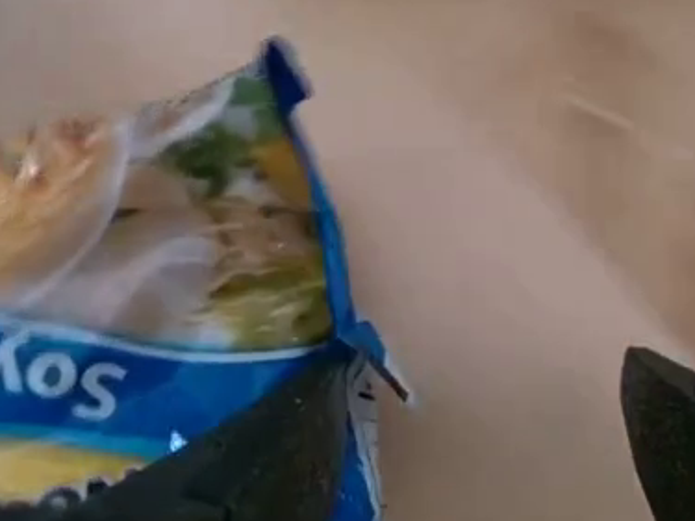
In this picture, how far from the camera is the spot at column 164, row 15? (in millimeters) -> Its depth is about 174 mm.
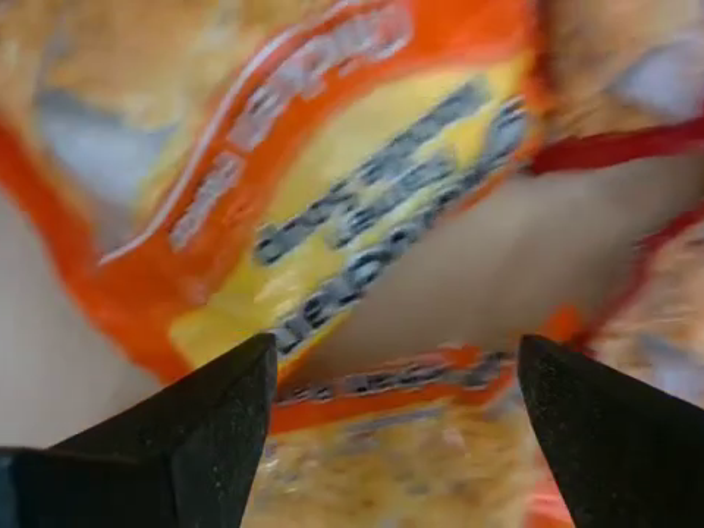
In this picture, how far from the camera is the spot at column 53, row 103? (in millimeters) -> Its depth is about 93 mm.
